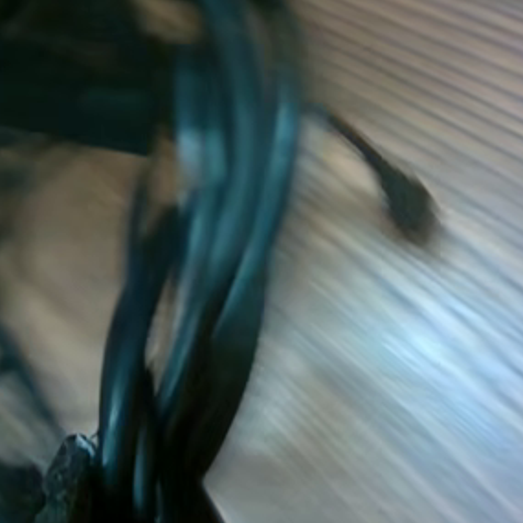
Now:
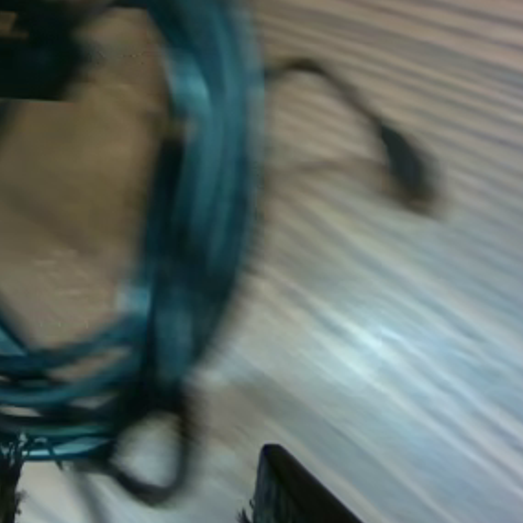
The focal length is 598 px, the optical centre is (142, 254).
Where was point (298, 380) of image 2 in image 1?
[359, 349]
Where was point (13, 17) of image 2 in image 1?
moved
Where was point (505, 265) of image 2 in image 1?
out of view
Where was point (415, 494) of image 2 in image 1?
[474, 477]
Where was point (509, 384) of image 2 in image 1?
out of view
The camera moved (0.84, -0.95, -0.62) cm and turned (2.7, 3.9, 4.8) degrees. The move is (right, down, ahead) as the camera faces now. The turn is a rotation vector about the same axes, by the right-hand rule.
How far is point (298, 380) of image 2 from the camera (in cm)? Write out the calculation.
Same point in image 1: (359, 349)
Lens distortion: small
With the camera's turn undone = (359, 349) rotated by (-2.7, -3.9, -4.8) degrees = (324, 359)
Shift in x = 324 − 298 = 26 px
Pixels from centre = 324 − 142 = 182 px
Depth = (focal length × move right − pixels from centre × move ahead) / shift = (598 × 0.84 − 182 × (-0.62)) / 26 = (502.32 − (-112.84)) / 26 = 615.16 / 26 = 23.7 cm
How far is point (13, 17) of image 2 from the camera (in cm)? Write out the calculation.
Same point in image 1: it moved, so can't triangulate
Estimated depth ≈ 13.2 cm
